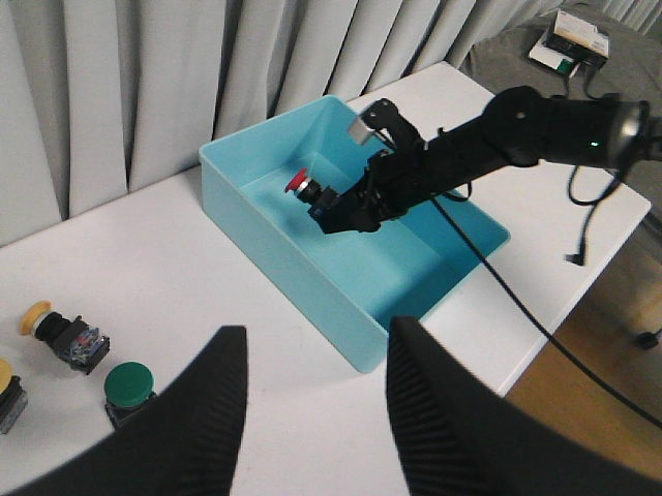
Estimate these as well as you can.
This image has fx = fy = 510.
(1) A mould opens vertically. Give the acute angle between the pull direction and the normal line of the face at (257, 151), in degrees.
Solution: 88
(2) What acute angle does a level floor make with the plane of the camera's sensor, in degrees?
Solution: 41
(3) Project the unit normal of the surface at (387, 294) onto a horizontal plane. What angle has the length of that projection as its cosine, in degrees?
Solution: 87
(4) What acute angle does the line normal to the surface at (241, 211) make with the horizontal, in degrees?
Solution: 4
